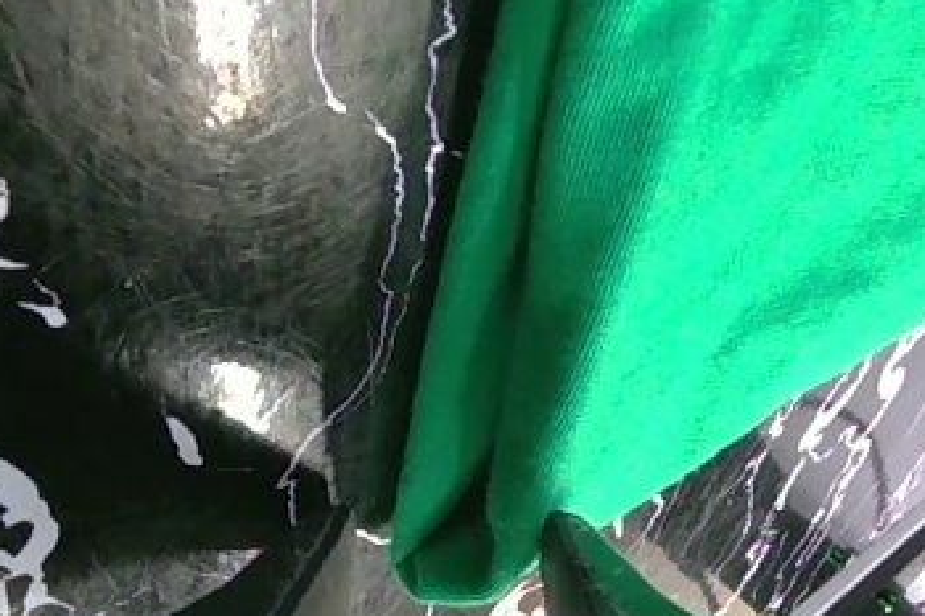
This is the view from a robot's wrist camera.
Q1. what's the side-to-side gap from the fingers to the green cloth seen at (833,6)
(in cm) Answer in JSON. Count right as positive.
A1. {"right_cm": 4.9}

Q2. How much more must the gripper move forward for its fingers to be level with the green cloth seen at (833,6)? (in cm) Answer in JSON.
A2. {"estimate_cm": 3.9}

